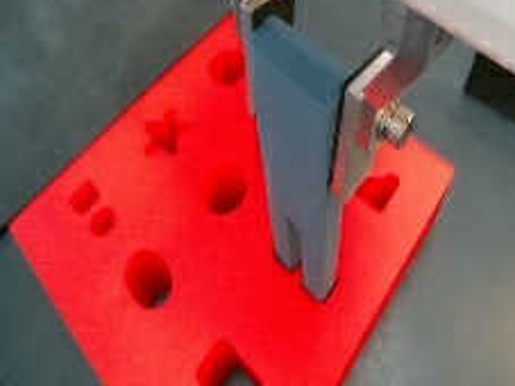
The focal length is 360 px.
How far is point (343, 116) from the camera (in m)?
0.113
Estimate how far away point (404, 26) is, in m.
0.098
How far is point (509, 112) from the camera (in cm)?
32.7
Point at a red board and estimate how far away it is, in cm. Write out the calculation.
Position in the image: (169, 205)
Edges: (69, 168), (355, 357)
Span in pixels = √((355 - 69)² + (357 - 168)²) = 343 px
True span ≈ 23.5 cm
Distance = focal length · true span / span in pixels = 360 · 23.5 / 343 = 24.7 cm
